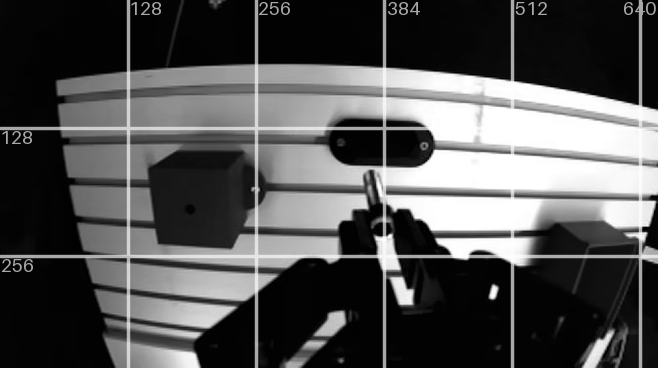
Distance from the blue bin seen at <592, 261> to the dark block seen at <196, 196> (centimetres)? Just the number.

49.3

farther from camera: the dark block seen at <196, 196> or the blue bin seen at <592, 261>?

blue bin

